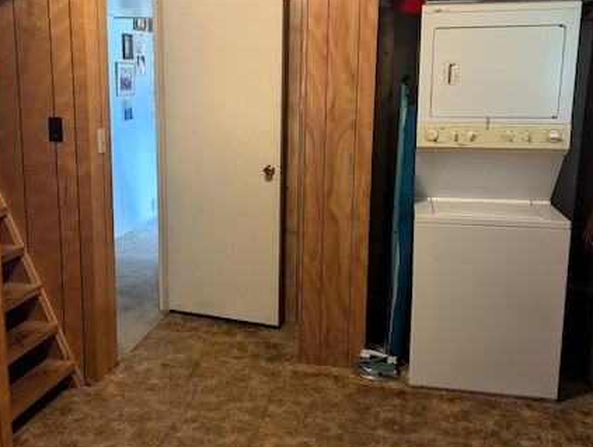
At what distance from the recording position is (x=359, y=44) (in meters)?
2.69

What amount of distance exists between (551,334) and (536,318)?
96mm

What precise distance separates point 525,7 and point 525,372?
1.61 meters

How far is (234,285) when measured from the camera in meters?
3.49

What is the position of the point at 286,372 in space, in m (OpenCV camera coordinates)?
(-0.05, 0.73, 2.95)

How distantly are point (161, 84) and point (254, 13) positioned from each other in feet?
2.26

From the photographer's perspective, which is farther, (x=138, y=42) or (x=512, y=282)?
(x=138, y=42)

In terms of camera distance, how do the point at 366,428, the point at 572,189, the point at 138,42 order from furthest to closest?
the point at 138,42, the point at 572,189, the point at 366,428

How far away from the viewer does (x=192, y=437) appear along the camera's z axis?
2.39 meters

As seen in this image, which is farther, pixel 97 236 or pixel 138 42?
pixel 138 42

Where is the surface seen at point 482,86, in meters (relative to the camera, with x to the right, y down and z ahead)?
(0.82, -0.61, 2.59)

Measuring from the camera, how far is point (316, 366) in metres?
3.03

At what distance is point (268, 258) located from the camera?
134 inches

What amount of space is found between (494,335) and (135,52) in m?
4.28

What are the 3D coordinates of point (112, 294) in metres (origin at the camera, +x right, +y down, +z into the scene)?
(-0.90, 0.35, 2.88)

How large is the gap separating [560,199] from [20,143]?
2.72m

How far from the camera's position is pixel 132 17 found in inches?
205

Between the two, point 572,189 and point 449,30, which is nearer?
point 449,30

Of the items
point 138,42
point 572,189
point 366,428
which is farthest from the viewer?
point 138,42

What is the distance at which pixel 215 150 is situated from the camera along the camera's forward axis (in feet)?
11.0

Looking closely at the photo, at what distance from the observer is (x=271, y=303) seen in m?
3.44

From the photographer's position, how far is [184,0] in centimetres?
320

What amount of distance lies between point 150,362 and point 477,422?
62.5 inches
